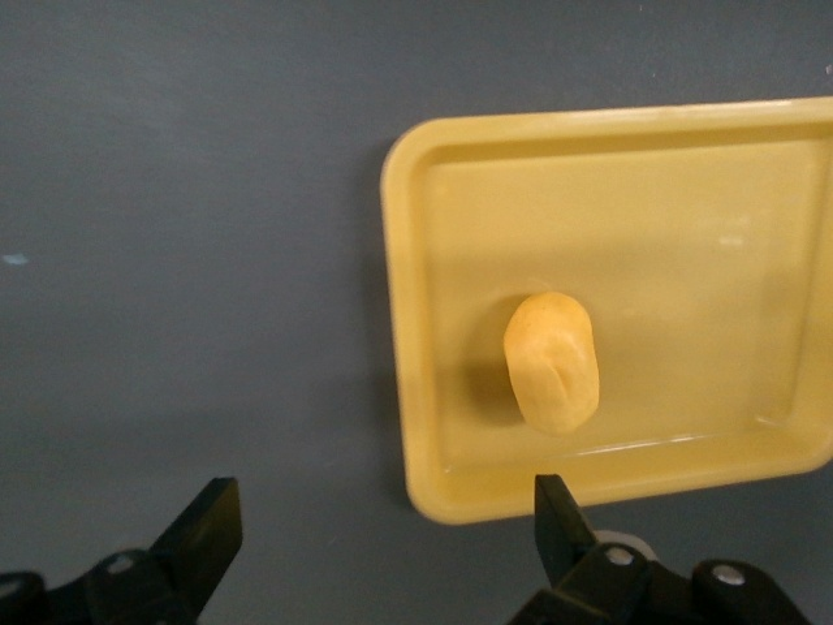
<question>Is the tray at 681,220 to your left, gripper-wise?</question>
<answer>no</answer>
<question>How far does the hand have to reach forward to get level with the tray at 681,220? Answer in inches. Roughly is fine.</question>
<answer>For the fingertips to be even with the tray at 681,220, the arm must advance 7 in.</answer>
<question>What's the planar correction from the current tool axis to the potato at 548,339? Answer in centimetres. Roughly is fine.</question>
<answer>In the tool frame, pointing the fingers straight at the potato at 548,339 calls for a shift of 8 cm to the right and 4 cm up.</answer>
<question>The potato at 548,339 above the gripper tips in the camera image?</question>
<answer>Yes.</answer>
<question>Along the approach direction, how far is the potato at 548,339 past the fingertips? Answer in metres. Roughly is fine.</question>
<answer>Only counting the approach direction, the potato at 548,339 is forward of the fingertip plane by 0.13 m.</answer>
